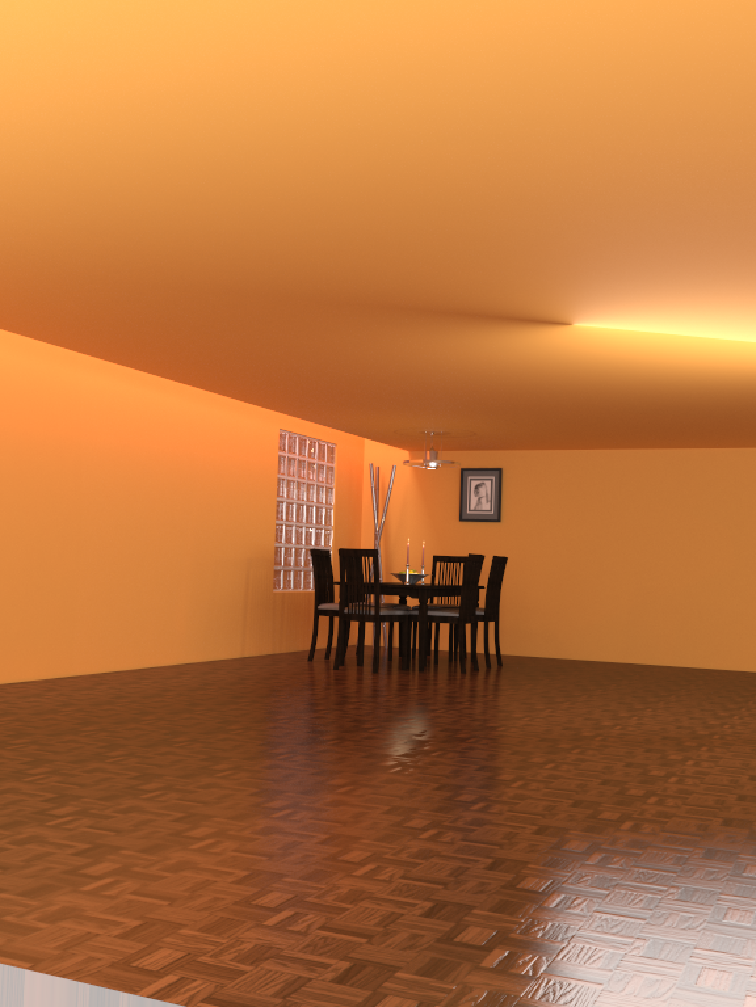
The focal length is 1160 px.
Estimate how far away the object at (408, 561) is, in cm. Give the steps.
Opposite edges: (408, 538), (407, 584)
Physical size ≈ 31.8 cm
Apparent size = √((408 - 407)² + (584 - 538)²) = 46 px
Depth = focal length · physical size / apparent size = 1160 · 31.8 / 46 = 801.9 cm
